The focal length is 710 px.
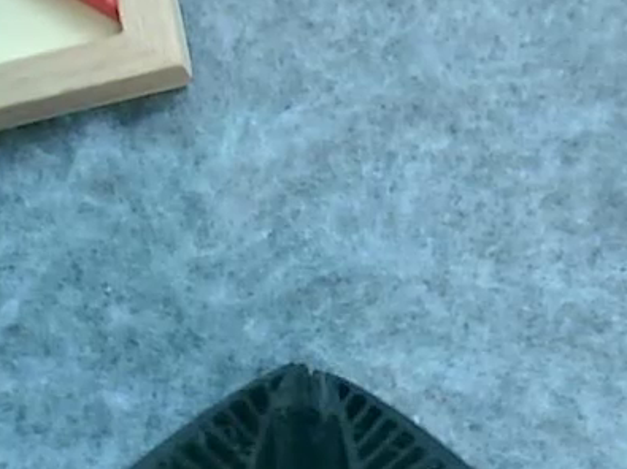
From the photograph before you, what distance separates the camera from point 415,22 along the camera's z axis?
14.5cm

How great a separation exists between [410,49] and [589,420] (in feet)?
0.261

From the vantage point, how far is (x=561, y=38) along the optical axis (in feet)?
0.464

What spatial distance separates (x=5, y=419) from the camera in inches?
5.43

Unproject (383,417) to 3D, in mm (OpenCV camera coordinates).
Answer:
(11, 28, 107)

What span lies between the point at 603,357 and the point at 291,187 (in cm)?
6.8

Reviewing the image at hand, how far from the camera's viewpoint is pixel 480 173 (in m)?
0.138

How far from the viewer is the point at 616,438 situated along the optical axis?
0.128 metres

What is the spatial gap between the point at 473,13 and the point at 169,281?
8.1cm

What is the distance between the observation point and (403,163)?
0.140 metres

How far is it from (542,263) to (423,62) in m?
0.046

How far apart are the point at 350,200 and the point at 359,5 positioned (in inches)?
1.60

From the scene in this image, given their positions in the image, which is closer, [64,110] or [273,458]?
[273,458]

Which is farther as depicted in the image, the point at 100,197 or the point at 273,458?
the point at 100,197

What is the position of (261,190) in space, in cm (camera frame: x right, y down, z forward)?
(-1.0, -0.9, 14.2)

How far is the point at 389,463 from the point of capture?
0.099 meters

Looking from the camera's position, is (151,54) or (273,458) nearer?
(273,458)

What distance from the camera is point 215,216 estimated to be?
141 mm

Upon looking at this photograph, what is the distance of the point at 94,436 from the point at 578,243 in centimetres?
9.8

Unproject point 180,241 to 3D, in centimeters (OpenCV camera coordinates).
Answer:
(-2.6, 0.1, 14.1)

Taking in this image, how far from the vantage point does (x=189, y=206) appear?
0.467 feet
